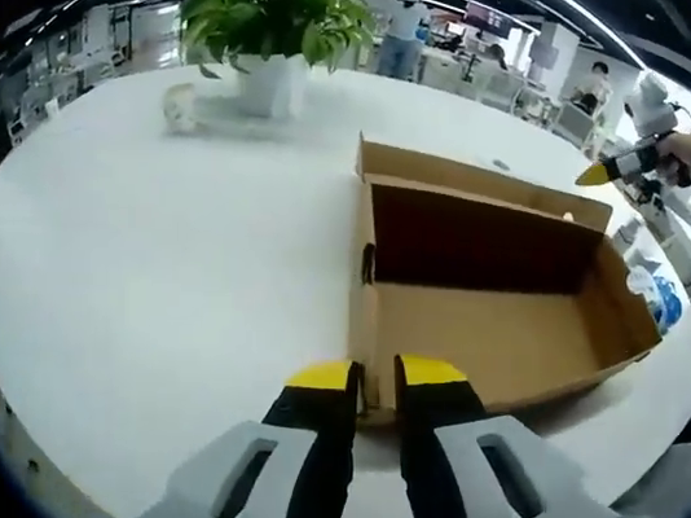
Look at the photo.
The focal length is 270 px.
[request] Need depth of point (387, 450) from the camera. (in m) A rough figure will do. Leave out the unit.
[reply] 0.16
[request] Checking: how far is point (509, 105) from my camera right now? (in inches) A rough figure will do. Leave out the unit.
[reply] 88
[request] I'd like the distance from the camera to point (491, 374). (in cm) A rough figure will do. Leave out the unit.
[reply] 19
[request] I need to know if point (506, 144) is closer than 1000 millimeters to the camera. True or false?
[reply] True
